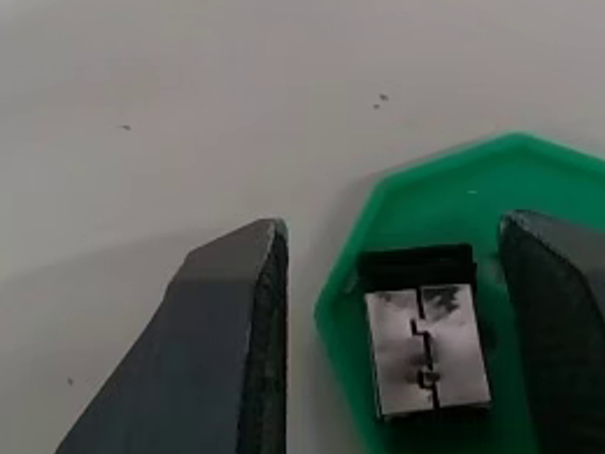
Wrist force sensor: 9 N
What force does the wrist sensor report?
9 N

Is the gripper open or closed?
The gripper is open.

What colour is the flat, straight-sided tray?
The tray is green.

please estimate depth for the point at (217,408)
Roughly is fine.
About 67 mm from the camera.

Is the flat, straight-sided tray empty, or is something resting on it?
Something is resting on it

